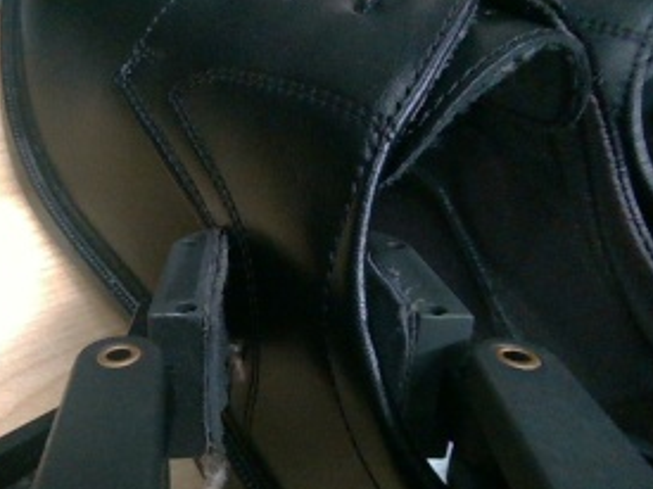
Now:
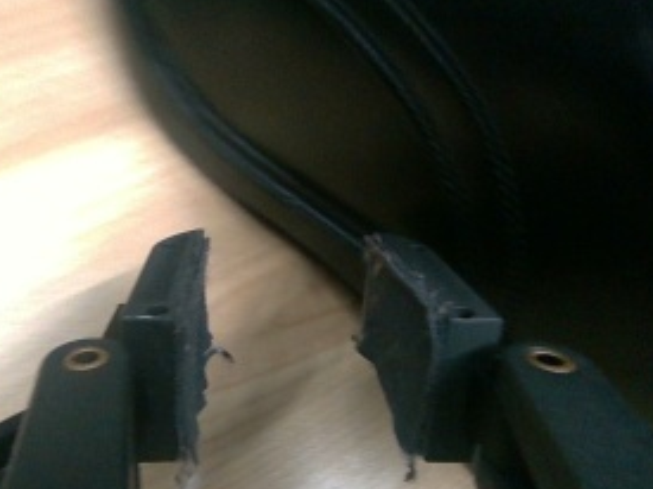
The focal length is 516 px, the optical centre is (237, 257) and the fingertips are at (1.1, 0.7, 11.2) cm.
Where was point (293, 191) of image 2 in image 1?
[113, 270]
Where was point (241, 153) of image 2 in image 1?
[83, 234]
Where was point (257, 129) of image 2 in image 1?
[95, 213]
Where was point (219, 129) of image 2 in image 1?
[72, 215]
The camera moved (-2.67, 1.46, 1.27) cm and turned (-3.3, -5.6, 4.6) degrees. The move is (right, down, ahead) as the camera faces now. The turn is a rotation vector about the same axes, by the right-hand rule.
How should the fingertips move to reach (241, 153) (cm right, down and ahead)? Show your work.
Same point in image 1: (83, 234)
Lens distortion: small
Corrected for the turn = (83, 234) rotated by (3.3, 5.6, -4.6) degrees = (134, 215)
Shift in x = 134 - 241 = -107 px
Pixels from centre = 134 - 237 = -103 px
Depth = (focal length · move right - pixels from centre · move ahead) / shift = (516 · (-2.67) - (-103) · 1.27) / (-107) = (-1377.72 - (-130.81)) / (-107) = -1246.91 / (-107) = 11.7 cm
Right of the camera = (x - centre x) · depth / focal length = (241 - 237) · 11.7 / 516 = 0.1 cm
Down from the camera = (y - centre y) · depth / focal length = (153 - 257) · 11.7 / 516 = -2.4 cm
From the fingertips = (right, down, depth) - fingertips = (0.1, -2.4, 11.7) - (1.1, 0.7, 11.2) = (-1.0, -3.1, 0.5) cm
Between the fingers? no
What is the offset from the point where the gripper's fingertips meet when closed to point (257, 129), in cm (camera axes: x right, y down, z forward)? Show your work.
Same point in image 1: (95, 213)
Lens distortion: small
Corrected for the turn = (95, 213) rotated by (3.3, 5.6, -4.6) degrees = (143, 194)
Shift in x = 143 - 257 = -114 px
Pixels from centre = 143 - 237 = -94 px
Depth = (focal length · move right - pixels from centre · move ahead) / shift = (516 · (-2.67) - (-94) · 1.27) / (-114) = (-1377.72 - (-119.38)) / (-114) = -1258.34 / (-114) = 11.0 cm
Right of the camera = (x - centre x) · depth / focal length = (257 - 237) · 11.0 / 516 = 0.4 cm
Down from the camera = (y - centre y) · depth / focal length = (129 - 257) · 11.0 / 516 = -2.7 cm
From the fingertips = (right, down, depth) - fingertips = (0.4, -2.7, 11.0) - (1.1, 0.7, 11.2) = (-0.7, -3.4, -0.2) cm
Between the fingers? no
